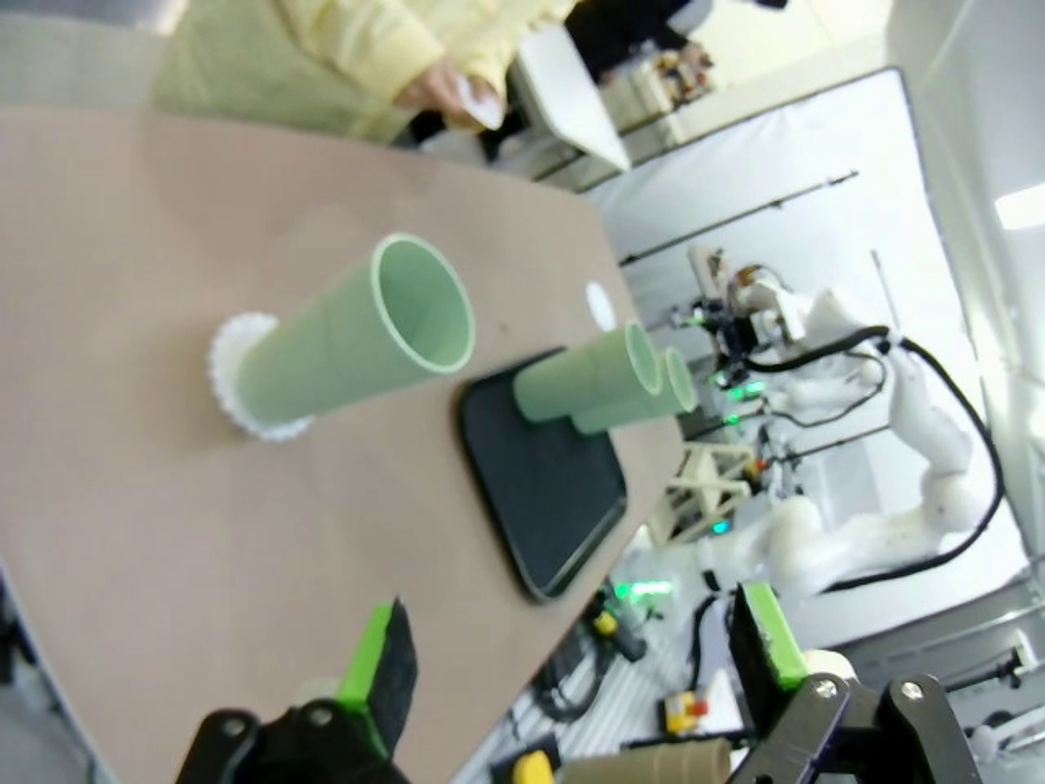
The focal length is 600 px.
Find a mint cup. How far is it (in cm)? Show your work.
Location: (338, 355)
Endpoints: (317, 297), (392, 390)
Apparent size = sqrt((392 - 317)^2 + (390 - 297)^2) = 119 px
True size ≈ 7.2 cm
Depth = focal length * true size / apparent size = 600 * 7.2 / 119 = 36.3 cm
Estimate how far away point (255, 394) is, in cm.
38.3
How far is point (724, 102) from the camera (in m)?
3.505
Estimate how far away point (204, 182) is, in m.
0.408
